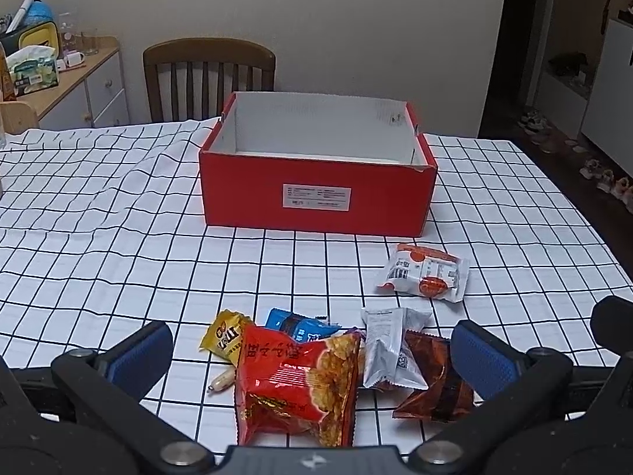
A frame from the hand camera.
Comparing the red box at column 292, row 161 with the red snack bag at column 292, row 388, the nearer to the camera is the red snack bag.
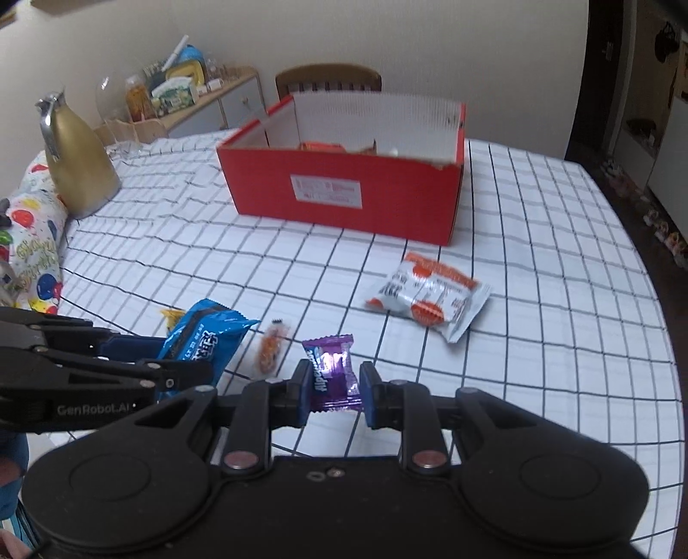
Comparing the gold jug at column 82, row 171 with the purple candy at column 335, row 383, the nearer to the camera is the purple candy.
